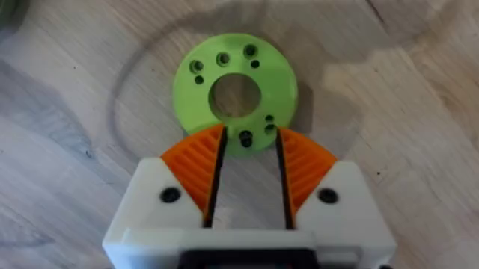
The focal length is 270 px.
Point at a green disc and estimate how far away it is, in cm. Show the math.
Position in the image: (255, 60)
Edge pixels: (181, 63), (290, 121)
Size in pixels = sqrt((290 - 181)**2 + (121 - 63)**2) = 123 px
Physical size ~ 8.9 cm
Distance = focal length * physical size / size in pixels = 270 * 8.9 / 123 = 19.5 cm
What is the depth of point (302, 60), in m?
0.201
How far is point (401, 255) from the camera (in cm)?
25.8
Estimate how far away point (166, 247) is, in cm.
11.3
